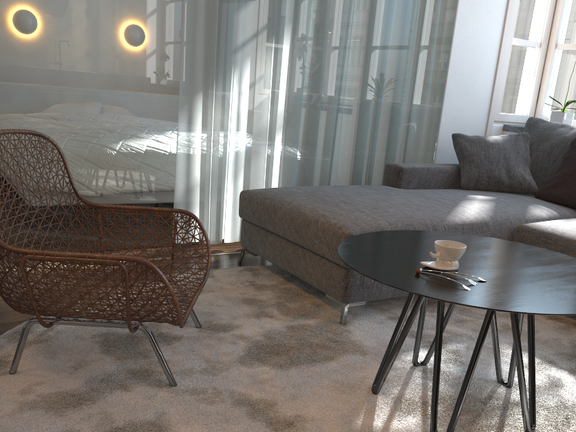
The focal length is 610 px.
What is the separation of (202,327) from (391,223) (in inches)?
35.2

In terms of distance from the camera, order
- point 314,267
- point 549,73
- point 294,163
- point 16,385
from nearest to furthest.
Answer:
point 16,385 → point 314,267 → point 294,163 → point 549,73

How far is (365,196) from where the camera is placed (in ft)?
10.0

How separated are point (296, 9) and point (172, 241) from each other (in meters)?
1.64

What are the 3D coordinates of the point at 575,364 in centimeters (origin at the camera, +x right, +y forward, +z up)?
(111, 227, -57)

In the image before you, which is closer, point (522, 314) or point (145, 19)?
point (522, 314)

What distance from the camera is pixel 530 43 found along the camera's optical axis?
4.38 metres

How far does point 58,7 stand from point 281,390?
196cm

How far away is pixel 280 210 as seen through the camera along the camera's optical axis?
285 centimetres

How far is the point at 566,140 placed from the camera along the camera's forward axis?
3612 millimetres

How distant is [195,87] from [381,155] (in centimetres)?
131

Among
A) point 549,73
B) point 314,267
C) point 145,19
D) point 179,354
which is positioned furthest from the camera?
point 549,73

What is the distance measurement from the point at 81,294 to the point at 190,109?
136cm

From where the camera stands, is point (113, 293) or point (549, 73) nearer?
point (113, 293)

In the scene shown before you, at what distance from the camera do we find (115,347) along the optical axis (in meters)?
2.12

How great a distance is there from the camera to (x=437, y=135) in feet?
13.5

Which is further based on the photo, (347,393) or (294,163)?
(294,163)

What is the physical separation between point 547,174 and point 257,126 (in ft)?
5.71

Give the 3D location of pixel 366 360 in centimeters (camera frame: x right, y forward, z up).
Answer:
(28, 216, -52)

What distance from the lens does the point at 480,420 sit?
1.79m

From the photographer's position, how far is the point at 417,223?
8.62 ft

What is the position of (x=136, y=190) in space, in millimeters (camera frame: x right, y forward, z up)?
(-761, 3113, 127)

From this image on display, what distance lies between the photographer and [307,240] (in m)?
2.64
